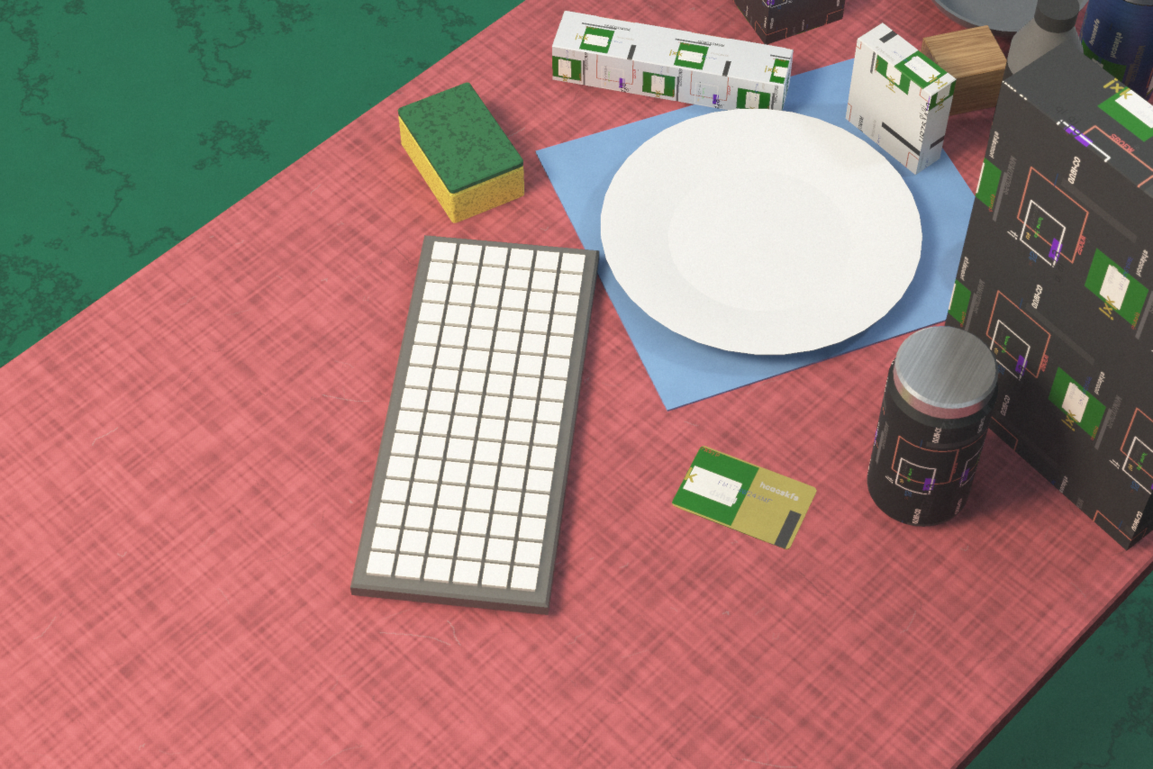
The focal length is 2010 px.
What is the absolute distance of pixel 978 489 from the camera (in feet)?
4.501

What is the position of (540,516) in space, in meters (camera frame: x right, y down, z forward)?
(-0.024, 0.088, 1.340)

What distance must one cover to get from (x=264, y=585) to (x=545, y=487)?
197mm

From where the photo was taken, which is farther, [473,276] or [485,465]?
[473,276]

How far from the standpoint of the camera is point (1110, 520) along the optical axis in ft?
4.391

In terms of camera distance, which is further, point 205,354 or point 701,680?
point 205,354

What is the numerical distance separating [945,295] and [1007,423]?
13.1 centimetres

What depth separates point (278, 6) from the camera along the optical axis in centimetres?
298.1

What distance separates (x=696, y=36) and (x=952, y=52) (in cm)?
19.8

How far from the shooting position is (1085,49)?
60.79 inches

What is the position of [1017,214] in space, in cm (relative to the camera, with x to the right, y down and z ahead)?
(27.2, -10.5, 124.2)

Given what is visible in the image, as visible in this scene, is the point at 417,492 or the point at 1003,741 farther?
the point at 1003,741

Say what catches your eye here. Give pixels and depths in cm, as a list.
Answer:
- box (900,98): 149.7 cm
- plate (761,231): 149.8 cm

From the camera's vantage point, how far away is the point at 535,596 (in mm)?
1306

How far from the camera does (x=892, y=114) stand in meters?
1.517

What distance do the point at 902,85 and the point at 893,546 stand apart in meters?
0.359

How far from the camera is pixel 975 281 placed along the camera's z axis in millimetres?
1318

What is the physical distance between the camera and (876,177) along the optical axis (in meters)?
1.514
